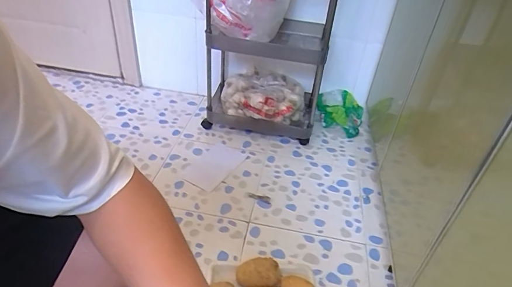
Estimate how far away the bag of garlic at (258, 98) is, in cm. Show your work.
Endpoints: (221, 93), (305, 107)
True size ≈ 29.4 cm
Size in the image = √((305 − 221)² + (107 − 93)²) = 85 px
Focal length ≈ 350 px
Distance from the camera = focal length × true size ÷ size in the image = 350 × 29.4 ÷ 85 = 121.1 cm
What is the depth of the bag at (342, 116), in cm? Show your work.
Endpoints: (346, 90), (346, 137)
True size ≈ 17.4 cm
Size in the image = 137 − 90 = 47 px
Distance from the camera = focal length × true size ÷ size in the image = 350 × 17.4 ÷ 47 = 129.6 cm
